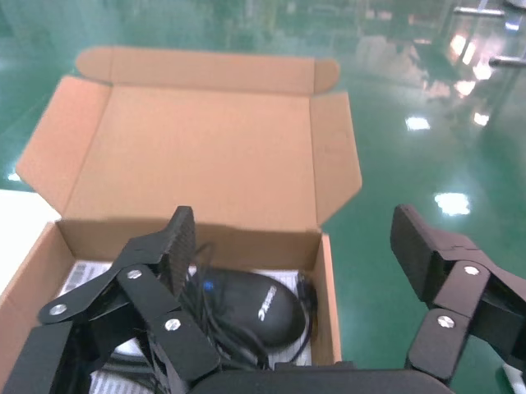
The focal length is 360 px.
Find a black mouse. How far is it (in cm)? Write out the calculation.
Location: (251, 300)
Opposite edges: (206, 270), (301, 333)
Span in the image = √((301 - 206)² + (333 - 270)²) = 114 px
Actual span ≈ 9.2 cm
Distance = focal length × actual span / span in the image = 360 × 9.2 / 114 = 29.1 cm
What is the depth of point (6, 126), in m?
0.443
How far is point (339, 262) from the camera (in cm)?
34.0
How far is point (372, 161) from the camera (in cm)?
44.2
